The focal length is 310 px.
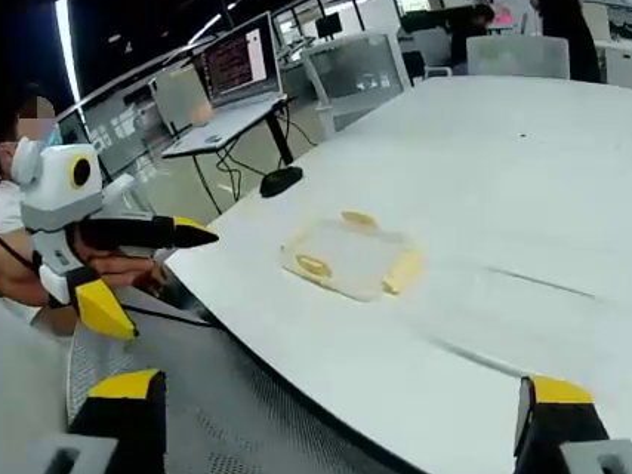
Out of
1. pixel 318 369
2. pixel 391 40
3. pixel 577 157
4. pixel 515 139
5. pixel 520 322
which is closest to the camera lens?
pixel 520 322

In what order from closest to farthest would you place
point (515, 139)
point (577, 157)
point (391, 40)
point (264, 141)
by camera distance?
1. point (577, 157)
2. point (515, 139)
3. point (391, 40)
4. point (264, 141)

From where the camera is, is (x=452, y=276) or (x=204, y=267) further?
(x=204, y=267)

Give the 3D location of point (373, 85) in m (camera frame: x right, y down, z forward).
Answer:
(0.257, -0.691, 1.285)

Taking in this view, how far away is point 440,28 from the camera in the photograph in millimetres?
1986

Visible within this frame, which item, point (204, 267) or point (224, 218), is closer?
point (204, 267)

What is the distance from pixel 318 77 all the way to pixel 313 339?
1.298 m

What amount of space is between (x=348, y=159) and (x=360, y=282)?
36.5 centimetres

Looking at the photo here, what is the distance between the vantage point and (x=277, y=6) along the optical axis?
12.216ft

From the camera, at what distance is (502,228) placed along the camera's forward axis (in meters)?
0.334

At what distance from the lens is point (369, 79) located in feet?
4.167

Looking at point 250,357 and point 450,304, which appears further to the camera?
point 250,357

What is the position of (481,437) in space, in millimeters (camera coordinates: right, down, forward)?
(122, 155, 176)

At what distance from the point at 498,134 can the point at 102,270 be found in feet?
2.202

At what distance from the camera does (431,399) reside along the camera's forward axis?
221mm

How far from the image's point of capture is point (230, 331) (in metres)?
0.376

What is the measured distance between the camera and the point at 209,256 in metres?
0.526

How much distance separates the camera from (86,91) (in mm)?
3427

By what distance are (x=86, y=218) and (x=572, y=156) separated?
0.661 m

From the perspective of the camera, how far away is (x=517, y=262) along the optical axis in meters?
0.288

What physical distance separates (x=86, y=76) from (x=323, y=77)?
4336mm

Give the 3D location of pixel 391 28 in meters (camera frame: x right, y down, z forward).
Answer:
(0.302, -0.860, 1.056)

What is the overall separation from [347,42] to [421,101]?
22.18 inches
